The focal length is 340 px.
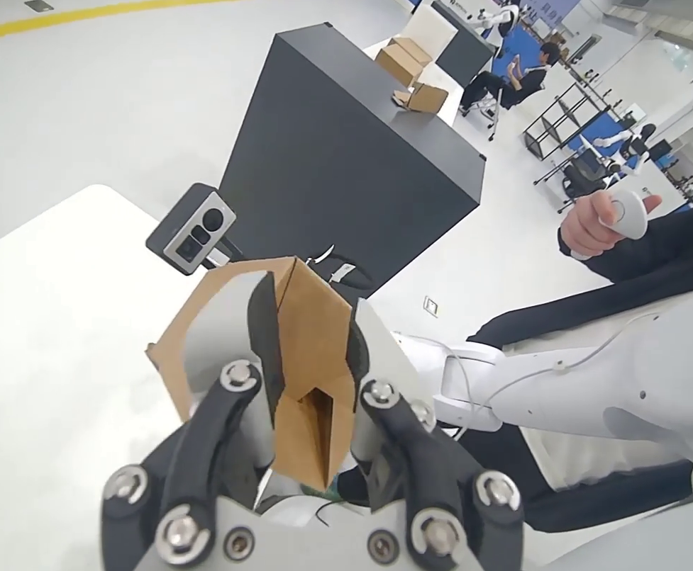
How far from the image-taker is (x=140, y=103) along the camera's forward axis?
1778mm

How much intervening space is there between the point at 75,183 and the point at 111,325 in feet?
4.03

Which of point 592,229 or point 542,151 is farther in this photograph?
point 542,151

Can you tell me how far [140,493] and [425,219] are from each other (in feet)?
3.67

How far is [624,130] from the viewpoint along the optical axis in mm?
5503

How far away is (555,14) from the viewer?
6.01 meters

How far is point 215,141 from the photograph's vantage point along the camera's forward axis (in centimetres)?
196.1

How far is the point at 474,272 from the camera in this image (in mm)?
2753

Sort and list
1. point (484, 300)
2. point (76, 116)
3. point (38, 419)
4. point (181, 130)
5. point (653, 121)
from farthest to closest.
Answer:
point (653, 121) > point (484, 300) > point (181, 130) > point (76, 116) > point (38, 419)

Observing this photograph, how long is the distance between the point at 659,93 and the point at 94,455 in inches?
315.46

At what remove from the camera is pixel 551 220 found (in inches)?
180.22

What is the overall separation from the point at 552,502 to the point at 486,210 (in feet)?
11.06

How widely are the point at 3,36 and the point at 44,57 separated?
230mm

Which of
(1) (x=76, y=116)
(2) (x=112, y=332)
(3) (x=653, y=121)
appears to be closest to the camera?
(2) (x=112, y=332)

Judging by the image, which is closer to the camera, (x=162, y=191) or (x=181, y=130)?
(x=162, y=191)

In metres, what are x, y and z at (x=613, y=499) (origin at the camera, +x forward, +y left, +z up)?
(0.499, -0.406, -0.321)

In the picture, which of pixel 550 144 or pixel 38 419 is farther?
pixel 550 144

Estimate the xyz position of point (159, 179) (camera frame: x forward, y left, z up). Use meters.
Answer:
(1.599, 0.917, 0.526)

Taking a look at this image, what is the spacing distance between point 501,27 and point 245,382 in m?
5.86

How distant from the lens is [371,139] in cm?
101.9

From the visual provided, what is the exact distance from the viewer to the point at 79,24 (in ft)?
6.04

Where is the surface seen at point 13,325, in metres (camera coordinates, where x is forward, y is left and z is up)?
(0.445, 0.505, -0.058)

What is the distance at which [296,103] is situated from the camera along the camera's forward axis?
3.372ft
